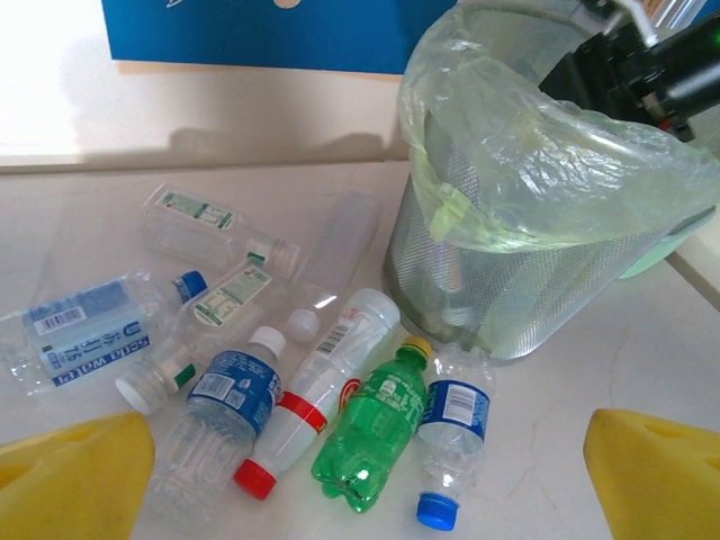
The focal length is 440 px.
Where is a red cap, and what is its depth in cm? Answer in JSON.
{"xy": [255, 479], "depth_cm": 32.7}
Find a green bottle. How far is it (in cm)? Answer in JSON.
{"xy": [377, 432], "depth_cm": 34.6}
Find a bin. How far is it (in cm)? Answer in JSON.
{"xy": [541, 226], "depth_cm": 30.7}
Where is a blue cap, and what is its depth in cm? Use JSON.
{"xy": [438, 512], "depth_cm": 33.5}
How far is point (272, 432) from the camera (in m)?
0.35
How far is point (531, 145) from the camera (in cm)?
26.7
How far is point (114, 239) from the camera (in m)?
0.48
